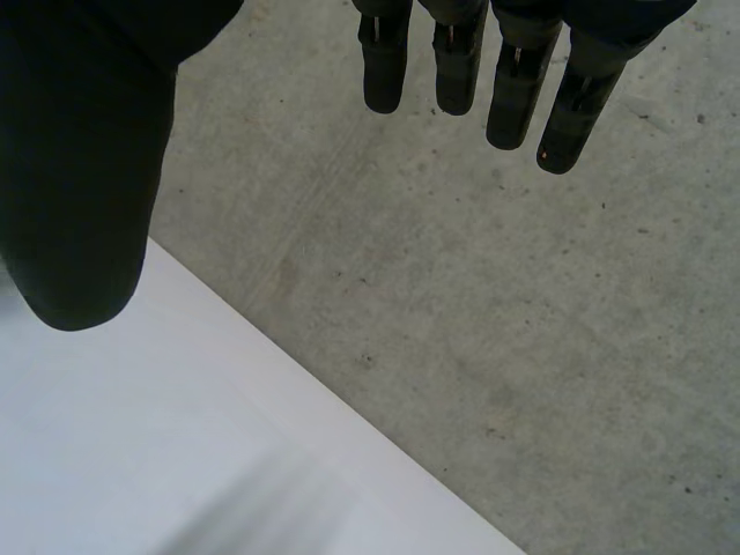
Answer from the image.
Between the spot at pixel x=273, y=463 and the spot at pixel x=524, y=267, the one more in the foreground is the spot at pixel x=273, y=463.
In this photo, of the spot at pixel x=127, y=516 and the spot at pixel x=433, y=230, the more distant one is the spot at pixel x=433, y=230.
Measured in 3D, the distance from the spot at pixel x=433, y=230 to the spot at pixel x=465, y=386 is 22.9 centimeters.
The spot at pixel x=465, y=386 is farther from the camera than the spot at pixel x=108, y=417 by 26.8 centimeters.
